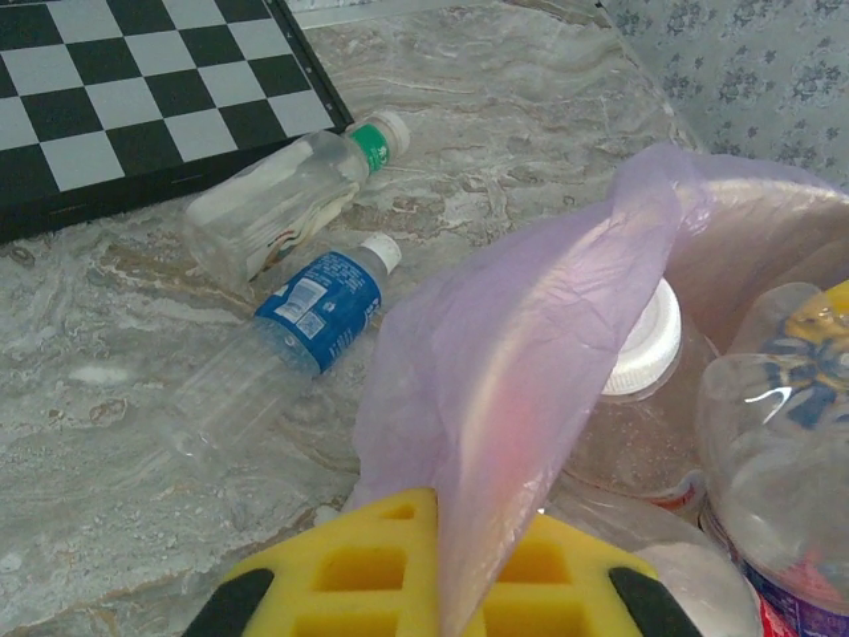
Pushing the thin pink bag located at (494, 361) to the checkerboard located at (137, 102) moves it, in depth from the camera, farther
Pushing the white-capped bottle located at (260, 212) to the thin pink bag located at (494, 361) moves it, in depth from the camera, closer
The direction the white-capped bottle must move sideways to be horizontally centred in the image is right.
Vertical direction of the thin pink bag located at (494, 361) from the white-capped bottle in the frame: down
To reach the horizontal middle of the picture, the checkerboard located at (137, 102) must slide right.
